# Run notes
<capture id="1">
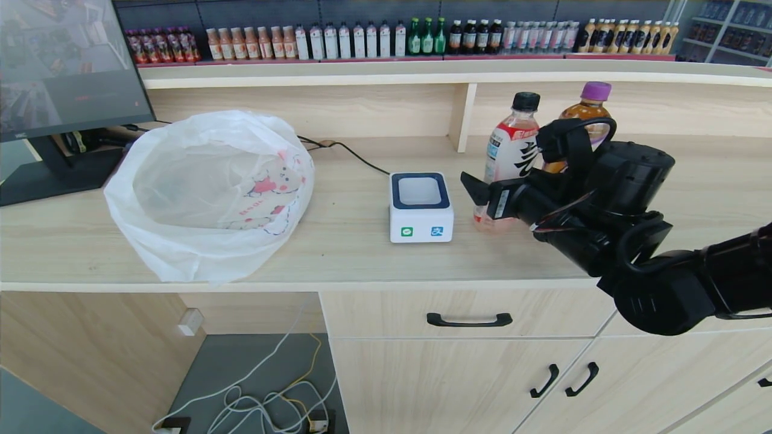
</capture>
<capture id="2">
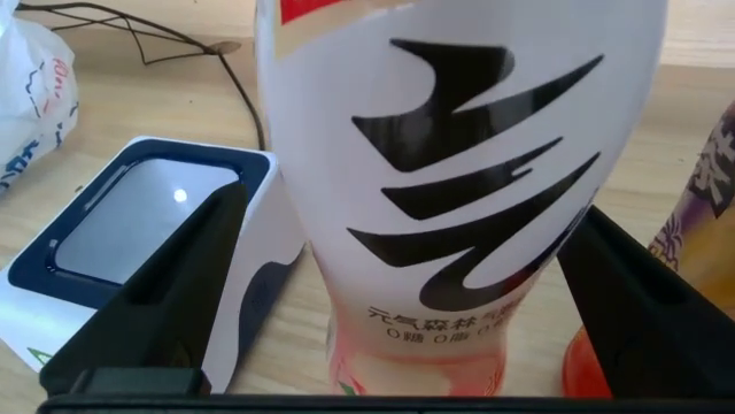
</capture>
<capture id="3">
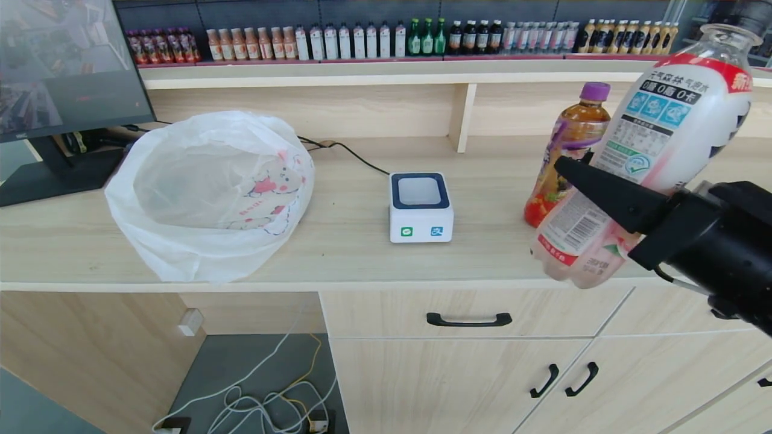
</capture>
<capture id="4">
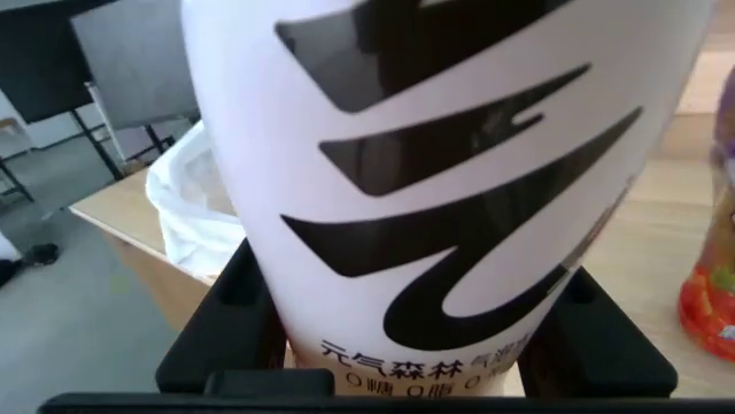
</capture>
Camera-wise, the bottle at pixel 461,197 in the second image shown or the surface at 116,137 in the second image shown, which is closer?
The bottle at pixel 461,197 in the second image shown.
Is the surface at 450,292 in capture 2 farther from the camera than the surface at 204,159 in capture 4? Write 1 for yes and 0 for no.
0
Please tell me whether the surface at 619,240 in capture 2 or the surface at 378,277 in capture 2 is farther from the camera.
The surface at 619,240 in capture 2.
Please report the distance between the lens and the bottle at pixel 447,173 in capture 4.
1.9 inches.
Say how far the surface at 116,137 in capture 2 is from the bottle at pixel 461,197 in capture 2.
15.0 inches.
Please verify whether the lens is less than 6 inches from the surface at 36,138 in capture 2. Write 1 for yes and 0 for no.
0
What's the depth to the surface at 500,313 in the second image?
3.1 inches.
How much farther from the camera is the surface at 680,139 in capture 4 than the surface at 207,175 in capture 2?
11.2 inches.
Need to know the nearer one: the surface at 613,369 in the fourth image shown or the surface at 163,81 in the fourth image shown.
The surface at 613,369 in the fourth image shown.
